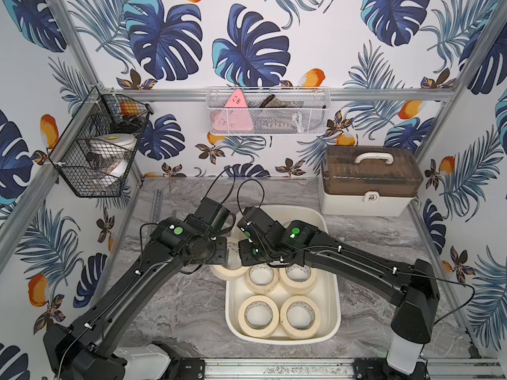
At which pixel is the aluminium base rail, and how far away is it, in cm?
(318, 376), 76.9 cm
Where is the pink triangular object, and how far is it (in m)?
(235, 116), 0.886 m
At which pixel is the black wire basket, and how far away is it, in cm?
(93, 157), 95.8 cm
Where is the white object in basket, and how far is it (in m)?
(108, 152), 0.822 m
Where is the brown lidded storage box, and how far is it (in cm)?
(373, 181), 98.4 cm
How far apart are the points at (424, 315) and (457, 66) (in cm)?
85.8
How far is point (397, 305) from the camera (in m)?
0.471
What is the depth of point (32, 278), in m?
0.682
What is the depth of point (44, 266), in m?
0.725
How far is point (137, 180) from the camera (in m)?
1.244
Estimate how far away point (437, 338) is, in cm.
82.4
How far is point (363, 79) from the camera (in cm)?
92.5
